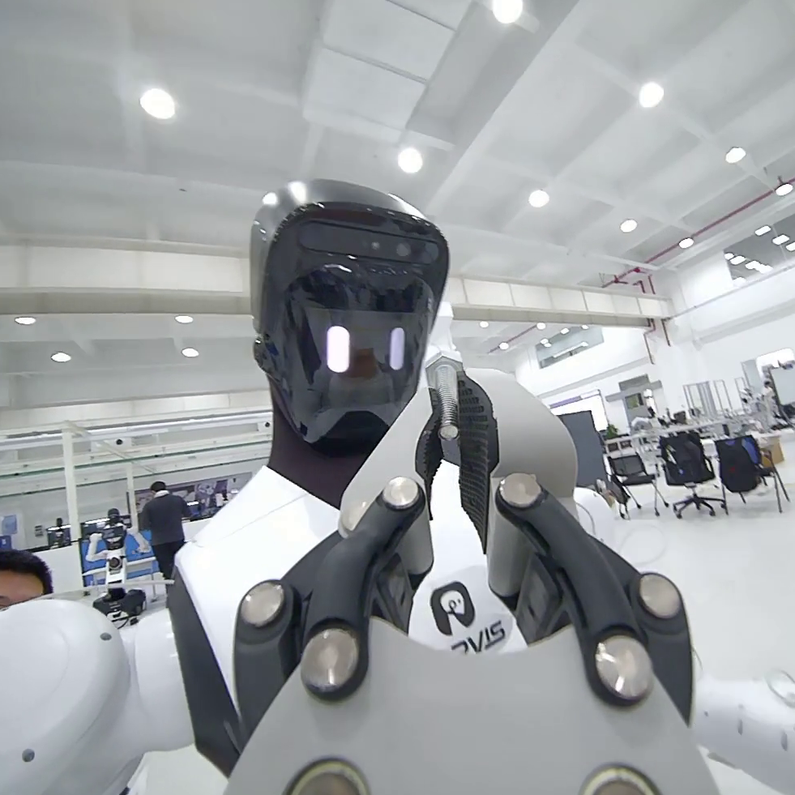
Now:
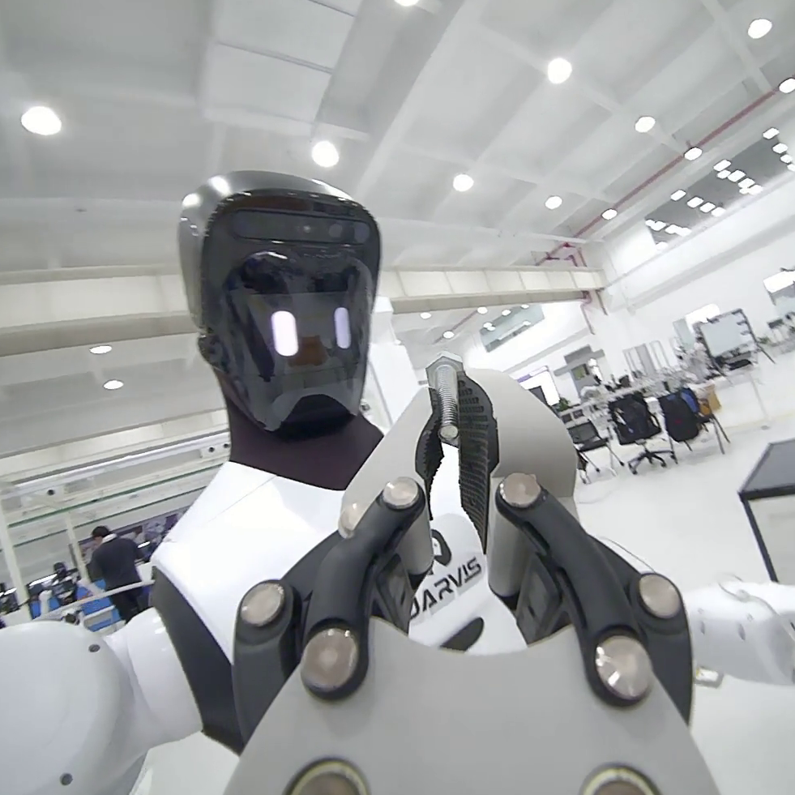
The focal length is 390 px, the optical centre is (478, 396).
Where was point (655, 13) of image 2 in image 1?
[758, 43]
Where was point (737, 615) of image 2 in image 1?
[782, 721]
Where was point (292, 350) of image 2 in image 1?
[344, 367]
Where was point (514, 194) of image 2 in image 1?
[588, 214]
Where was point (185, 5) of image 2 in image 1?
[299, 8]
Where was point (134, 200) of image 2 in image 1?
[232, 187]
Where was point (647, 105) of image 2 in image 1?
[740, 136]
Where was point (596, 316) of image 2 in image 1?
[659, 346]
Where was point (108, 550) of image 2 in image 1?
[158, 505]
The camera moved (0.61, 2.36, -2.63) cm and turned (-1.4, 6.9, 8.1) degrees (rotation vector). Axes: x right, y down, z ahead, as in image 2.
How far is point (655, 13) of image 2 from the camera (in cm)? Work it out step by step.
In image 1: (758, 43)
Lens distortion: too large to triangulate
Depth ≈ 340.8 cm
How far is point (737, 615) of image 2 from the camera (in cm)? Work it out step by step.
In image 1: (782, 721)
Lens distortion: too large to triangulate
Depth ≈ 42.8 cm
